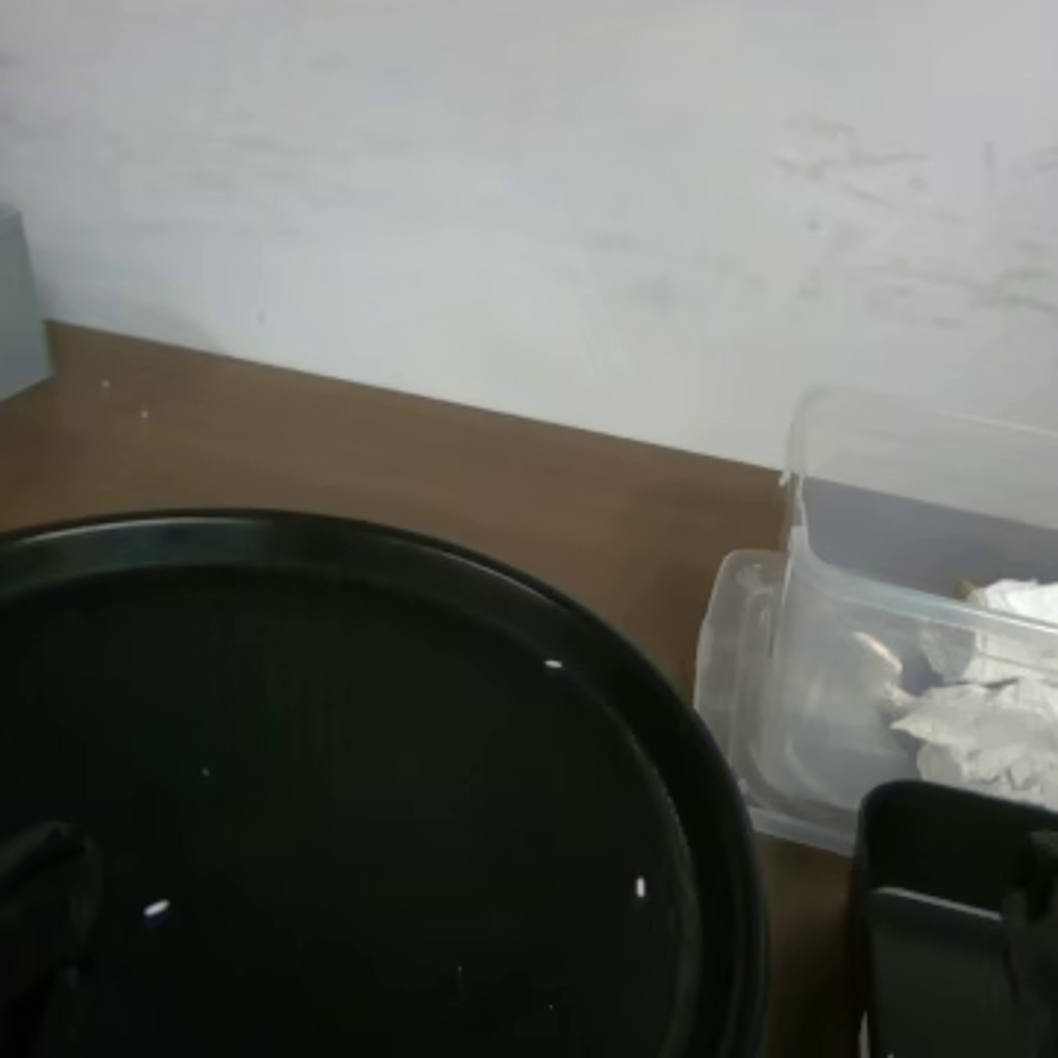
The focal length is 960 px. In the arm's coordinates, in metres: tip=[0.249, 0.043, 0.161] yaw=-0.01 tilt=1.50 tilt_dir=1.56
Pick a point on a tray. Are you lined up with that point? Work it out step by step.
Tray: pixel (145, 794)
Spot straight below the gripper: below the picture
Offset right in the picture: about -0.116 m
Offset up in the picture: about 0.166 m
Picture right, in the arm's axes = (cos(yaw), sin(yaw)) = (cos(-0.01), sin(-0.01)) = (1.000, -0.010)
Picture up, in the arm's axes = (-sin(yaw), cos(yaw)) = (0.010, 1.000)
Move = offset right * picture right + offset up * picture up = -0.116 * (1.000, -0.010) + 0.166 * (0.010, 1.000) = (-0.114, 0.167) m
Goal = tip + move = (0.249, 0.043) + (-0.114, 0.167) = (0.135, 0.210) m
Length of the move = sqrt((-0.114)^2 + 0.167^2) = 0.202 m
Lined up (within 0.02 m)? 0.202 >= 0.02, so no
